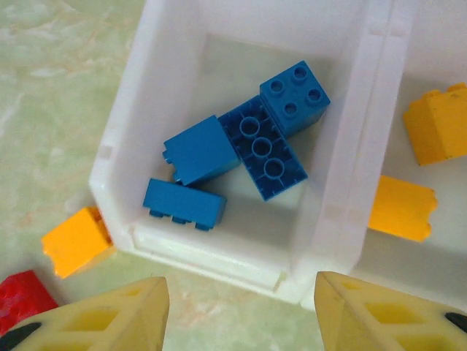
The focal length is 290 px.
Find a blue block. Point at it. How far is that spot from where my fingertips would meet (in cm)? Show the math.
Where the fingertips would meet: pixel (240, 287), depth ≈ 9.3 cm
Blue block: pixel (294, 98), depth ≈ 17.1 cm
Forward = object depth - fingertip depth = 17.1 - 9.3 = 7.8 cm
Right of the fingertips ≈ 3.4 cm
Down from the fingertips ≈ -8.3 cm
Straight-line distance = √(forward² + right² + down²) = √(7.8² + 3.4² + (-8.3)²) = 11.9 cm
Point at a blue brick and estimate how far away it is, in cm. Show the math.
Location: (201, 153)
Opposite edges: (174, 166), (228, 139)
Apparent size = √((228 - 174)² + (166 - 139)²) = 60 px
Actual size ≈ 3.8 cm
Depth = focal length × actual size / apparent size = 290 × 3.8 / 60 = 18.4 cm
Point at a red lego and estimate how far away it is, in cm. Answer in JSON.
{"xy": [25, 297], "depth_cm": 19.8}
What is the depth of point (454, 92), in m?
0.169
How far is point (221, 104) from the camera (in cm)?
21.6
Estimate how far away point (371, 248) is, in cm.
19.5
